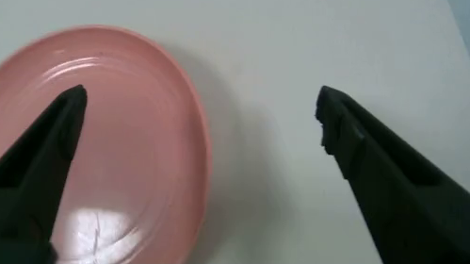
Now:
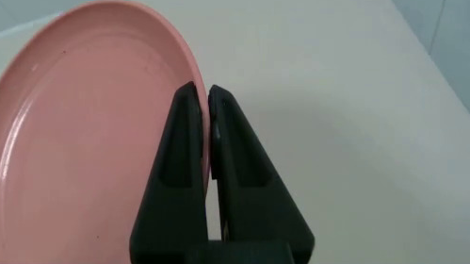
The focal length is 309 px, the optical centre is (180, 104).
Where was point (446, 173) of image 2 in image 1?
[403, 98]
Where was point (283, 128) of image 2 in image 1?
[225, 35]
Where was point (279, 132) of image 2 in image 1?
[220, 39]
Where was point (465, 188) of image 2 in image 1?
[419, 117]
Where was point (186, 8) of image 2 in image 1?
out of view
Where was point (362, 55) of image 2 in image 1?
out of view
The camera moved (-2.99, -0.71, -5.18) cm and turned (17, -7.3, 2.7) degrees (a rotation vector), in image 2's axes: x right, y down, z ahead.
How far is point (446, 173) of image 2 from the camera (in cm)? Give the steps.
Same point in image 1: (403, 98)
Lens distortion: small
With the camera's turn undone = (403, 98) rotated by (-17, 7.3, -2.7) degrees = (481, 183)
Disparity in x = 481 - 446 = 35 px
Pixels from centre = 481 - 180 = 301 px
Depth = (focal length · move right - pixels from centre · move ahead) / disparity = (309 · (-2.99) - 301 · (-5.18)) / 35 = (-923.91 - (-1559.18)) / 35 = 635.27 / 35 = 18.2 cm
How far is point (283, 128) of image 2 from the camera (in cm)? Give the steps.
Same point in image 1: (225, 35)
Lens distortion: small
With the camera's turn undone = (225, 35) rotated by (-17, 7.3, -2.7) degrees = (264, 124)
Disparity in x = 264 - 283 = -19 px
Pixels from centre = 264 - 180 = 84 px
Depth = (focal length · move right - pixels from centre · move ahead) / disparity = (309 · (-2.99) - 84 · (-5.18)) / (-19) = (-923.91 - (-435.12)) / (-19) = -488.79 / (-19) = 25.7 cm
